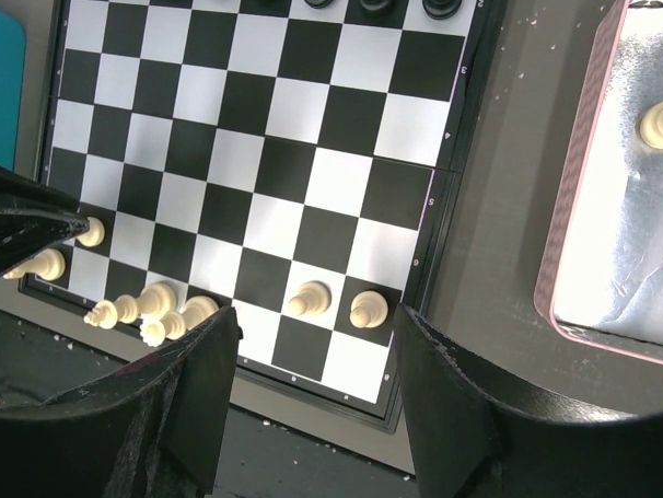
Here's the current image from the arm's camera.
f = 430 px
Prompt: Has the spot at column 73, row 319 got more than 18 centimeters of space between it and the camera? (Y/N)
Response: Y

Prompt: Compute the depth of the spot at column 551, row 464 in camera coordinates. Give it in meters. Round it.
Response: The spot at column 551, row 464 lies at roughly 0.05 meters from the camera.

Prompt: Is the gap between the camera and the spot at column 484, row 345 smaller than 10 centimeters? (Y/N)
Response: N

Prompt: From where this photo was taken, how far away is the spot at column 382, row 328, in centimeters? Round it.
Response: Measured from the camera, the spot at column 382, row 328 is 25 centimeters away.

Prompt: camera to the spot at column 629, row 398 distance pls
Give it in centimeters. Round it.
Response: Relative to the camera, the spot at column 629, row 398 sits at a depth of 23 centimeters.

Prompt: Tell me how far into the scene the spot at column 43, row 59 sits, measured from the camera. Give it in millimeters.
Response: The spot at column 43, row 59 appears at a camera distance of 351 millimeters.

